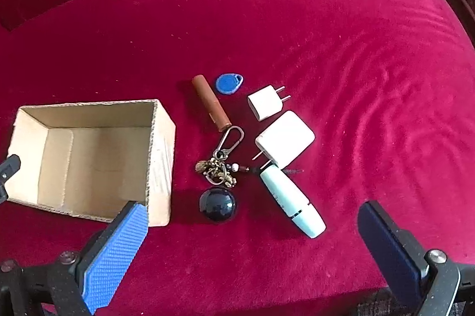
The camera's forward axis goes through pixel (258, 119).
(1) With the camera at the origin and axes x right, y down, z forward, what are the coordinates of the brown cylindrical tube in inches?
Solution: -1.8, -0.6, 11.1
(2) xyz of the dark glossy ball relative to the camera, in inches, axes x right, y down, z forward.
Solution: -1.5, 2.8, 9.1
